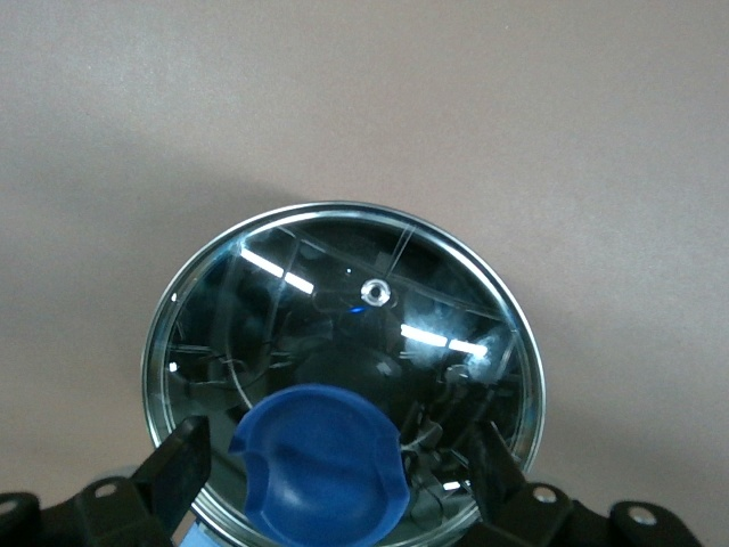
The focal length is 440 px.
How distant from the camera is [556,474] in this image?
0.275 metres

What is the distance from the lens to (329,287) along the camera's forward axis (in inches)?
7.44

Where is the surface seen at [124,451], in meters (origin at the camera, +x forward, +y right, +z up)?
(0.286, -0.159, -0.113)

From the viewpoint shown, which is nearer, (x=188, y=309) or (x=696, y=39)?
(x=188, y=309)

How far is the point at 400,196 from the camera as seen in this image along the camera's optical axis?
0.255 meters

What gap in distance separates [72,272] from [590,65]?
32.7cm

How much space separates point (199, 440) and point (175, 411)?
66mm

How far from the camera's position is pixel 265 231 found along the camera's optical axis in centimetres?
18.0

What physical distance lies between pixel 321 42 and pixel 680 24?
194mm

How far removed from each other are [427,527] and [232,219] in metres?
0.193

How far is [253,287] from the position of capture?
0.627 ft

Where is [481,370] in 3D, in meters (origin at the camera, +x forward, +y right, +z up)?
(0.185, 0.048, -0.039)

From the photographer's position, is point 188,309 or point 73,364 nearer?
point 188,309

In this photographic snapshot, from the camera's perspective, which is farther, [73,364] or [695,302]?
[73,364]

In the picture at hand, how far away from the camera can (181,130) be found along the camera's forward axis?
25.5cm

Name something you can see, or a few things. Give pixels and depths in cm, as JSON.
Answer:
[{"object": "blue knob", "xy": [321, 463], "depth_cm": 14.5}]

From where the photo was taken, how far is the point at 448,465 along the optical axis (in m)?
0.200

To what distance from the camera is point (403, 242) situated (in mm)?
181
